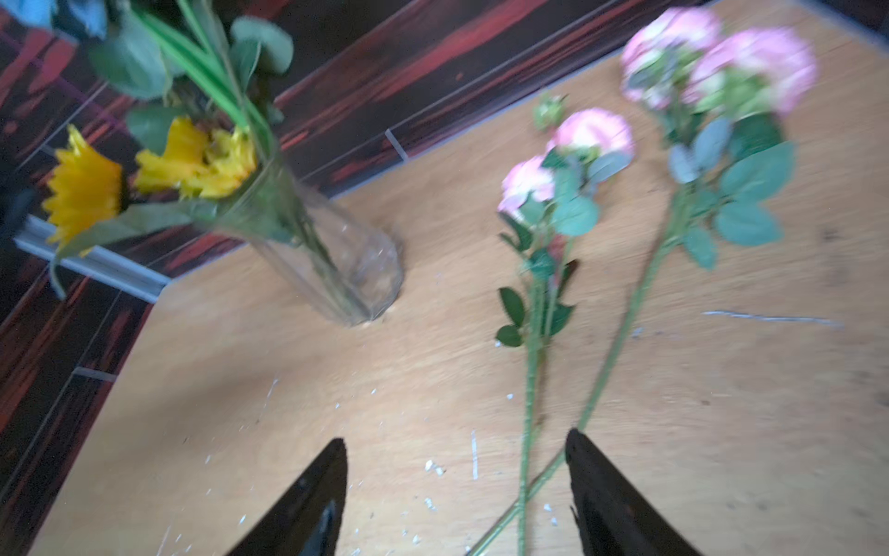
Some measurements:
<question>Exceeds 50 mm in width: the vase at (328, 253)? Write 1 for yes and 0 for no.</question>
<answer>1</answer>
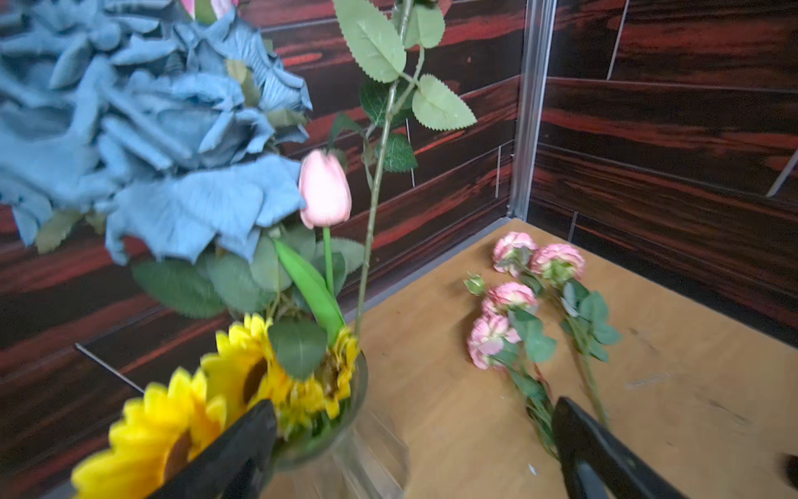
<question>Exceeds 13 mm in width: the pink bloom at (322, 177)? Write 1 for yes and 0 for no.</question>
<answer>1</answer>
